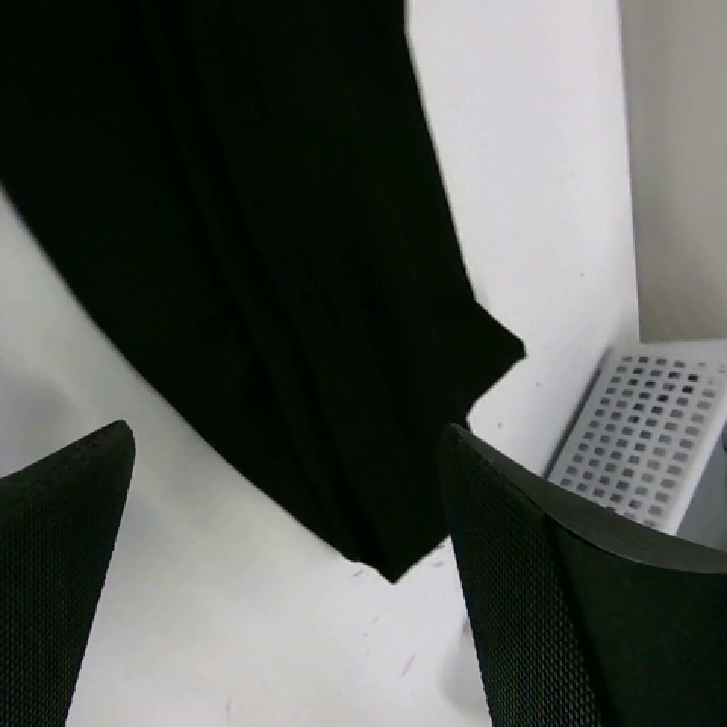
Q1. A card covers exactly one half of the image, left or right. Which half must it be if the part of the basket at (662, 400) is showing?
A. right
B. left
A1. B

Q2. To move the garment at (218, 165) to the centre of the picture, should it be slid left or right?
A. right
B. left
A2. A

